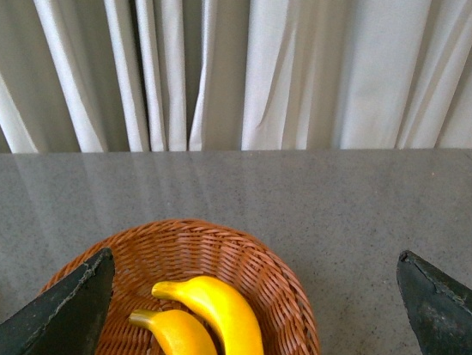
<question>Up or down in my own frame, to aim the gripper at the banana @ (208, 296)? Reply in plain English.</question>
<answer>In the tool frame, pointing straight at the banana @ (208, 296) requires the gripper to move down.</answer>
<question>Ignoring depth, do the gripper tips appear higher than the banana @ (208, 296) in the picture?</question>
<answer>Yes.</answer>
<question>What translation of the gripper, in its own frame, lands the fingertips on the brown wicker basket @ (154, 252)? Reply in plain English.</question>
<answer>Using the gripper's own axes, the move from the fingertips to the brown wicker basket @ (154, 252) is 8.8 cm left, 18.1 cm down and 20.6 cm forward.</answer>
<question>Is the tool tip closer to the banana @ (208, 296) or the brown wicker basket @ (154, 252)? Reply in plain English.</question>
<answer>Among the banana @ (208, 296) and the brown wicker basket @ (154, 252), the end effector's fingertips are closer to the banana.</answer>
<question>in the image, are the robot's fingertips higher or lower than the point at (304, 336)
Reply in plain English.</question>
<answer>In the image, the robot's fingertips appear higher than the point at (304, 336).</answer>
